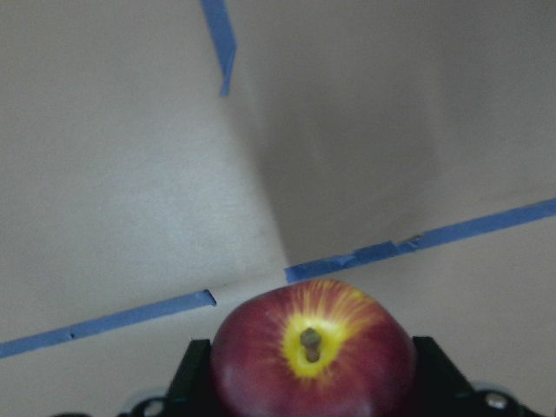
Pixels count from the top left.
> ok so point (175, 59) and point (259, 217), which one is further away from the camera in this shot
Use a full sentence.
From the camera's viewpoint, the farther of point (175, 59) and point (259, 217) is point (259, 217).
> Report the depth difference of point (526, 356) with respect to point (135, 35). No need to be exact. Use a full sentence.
The additional distance from the camera to point (526, 356), beyond point (135, 35), is 6 centimeters.
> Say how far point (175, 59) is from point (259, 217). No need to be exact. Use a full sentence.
The vector from point (175, 59) to point (259, 217) has a length of 8 centimeters.
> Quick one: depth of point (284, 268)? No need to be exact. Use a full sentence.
Seen from the camera, point (284, 268) lies at a depth of 22 centimeters.
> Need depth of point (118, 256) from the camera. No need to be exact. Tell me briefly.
The depth at point (118, 256) is 22 centimeters.
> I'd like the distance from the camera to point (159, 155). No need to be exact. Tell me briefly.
Along the camera's viewing axis, point (159, 155) is 20 centimeters out.
